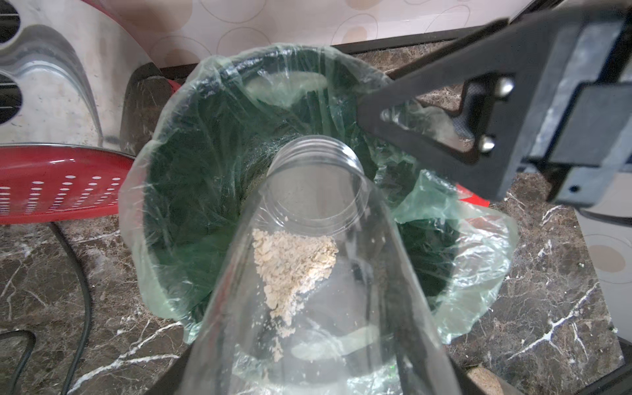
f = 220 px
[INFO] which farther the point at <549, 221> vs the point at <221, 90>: the point at <549, 221>
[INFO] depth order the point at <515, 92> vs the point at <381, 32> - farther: the point at <381, 32>
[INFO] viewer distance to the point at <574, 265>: 46.0 cm
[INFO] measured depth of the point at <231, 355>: 6.3 cm
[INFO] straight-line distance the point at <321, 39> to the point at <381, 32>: 13.3 cm
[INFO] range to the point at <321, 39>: 44.0 cm
